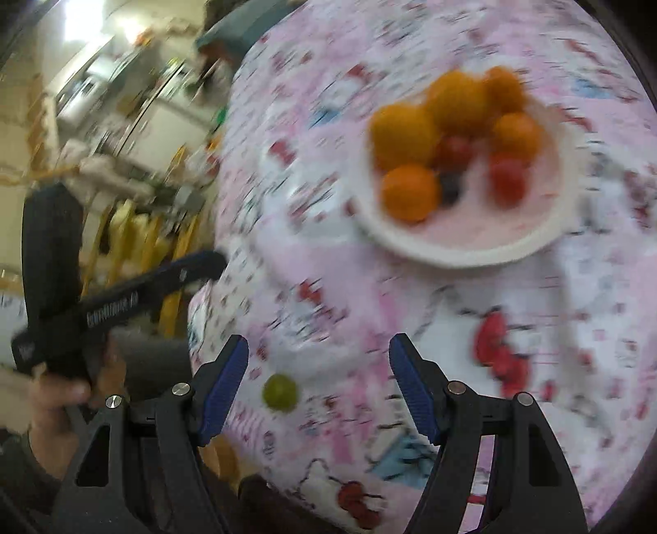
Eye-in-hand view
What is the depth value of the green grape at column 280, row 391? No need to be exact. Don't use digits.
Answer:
nineteen centimetres
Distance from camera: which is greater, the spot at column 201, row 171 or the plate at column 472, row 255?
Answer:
the spot at column 201, row 171
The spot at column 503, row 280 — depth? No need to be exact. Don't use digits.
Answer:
thirteen centimetres
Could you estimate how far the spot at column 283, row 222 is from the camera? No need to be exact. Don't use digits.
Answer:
twenty-six centimetres
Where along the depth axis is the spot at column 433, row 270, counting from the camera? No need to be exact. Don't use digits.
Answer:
seventeen centimetres
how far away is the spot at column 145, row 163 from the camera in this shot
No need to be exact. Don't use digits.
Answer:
one hundred seventy-five centimetres
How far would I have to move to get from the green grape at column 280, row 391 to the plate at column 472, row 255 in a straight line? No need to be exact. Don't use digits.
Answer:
seventeen centimetres
